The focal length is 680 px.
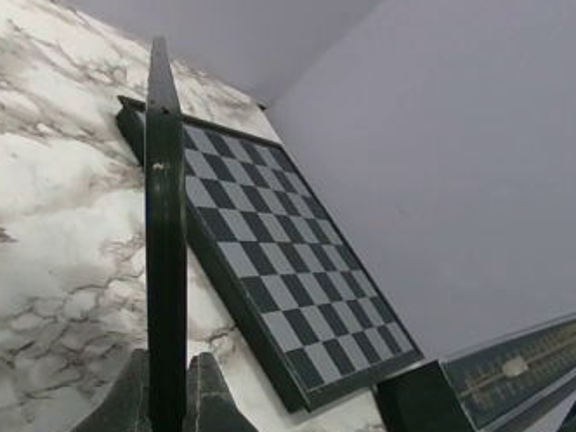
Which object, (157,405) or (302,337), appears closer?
(157,405)

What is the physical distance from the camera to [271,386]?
1.714 feet

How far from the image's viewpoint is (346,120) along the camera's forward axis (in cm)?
98.5

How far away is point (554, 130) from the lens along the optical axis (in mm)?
848

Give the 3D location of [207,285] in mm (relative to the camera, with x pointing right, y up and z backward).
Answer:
(-66, -56, -546)

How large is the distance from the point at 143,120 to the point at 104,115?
3.4 cm

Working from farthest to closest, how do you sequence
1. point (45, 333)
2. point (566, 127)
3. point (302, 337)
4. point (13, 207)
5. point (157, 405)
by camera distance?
1. point (566, 127)
2. point (302, 337)
3. point (13, 207)
4. point (45, 333)
5. point (157, 405)

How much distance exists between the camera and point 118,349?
0.407 metres

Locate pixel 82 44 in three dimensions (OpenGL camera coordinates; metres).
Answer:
(-0.200, 0.167, -0.659)

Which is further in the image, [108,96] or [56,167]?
[108,96]

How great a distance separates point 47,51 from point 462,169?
530mm

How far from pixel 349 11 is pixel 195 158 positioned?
0.432 metres

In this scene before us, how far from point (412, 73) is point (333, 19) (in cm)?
12.9

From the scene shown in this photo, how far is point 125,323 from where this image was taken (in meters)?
0.431

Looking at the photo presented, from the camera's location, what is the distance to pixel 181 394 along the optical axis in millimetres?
106

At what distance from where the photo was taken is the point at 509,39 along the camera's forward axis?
890mm

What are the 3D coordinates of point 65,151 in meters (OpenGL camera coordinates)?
(-0.170, 0.049, -0.509)

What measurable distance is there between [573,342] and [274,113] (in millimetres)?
575

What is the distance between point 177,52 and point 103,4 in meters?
0.137

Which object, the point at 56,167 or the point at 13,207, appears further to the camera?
the point at 56,167

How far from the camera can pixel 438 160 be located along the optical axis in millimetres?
910

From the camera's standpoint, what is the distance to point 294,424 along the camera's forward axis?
1.682ft

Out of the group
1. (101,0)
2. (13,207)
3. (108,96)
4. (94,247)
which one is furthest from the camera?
(101,0)
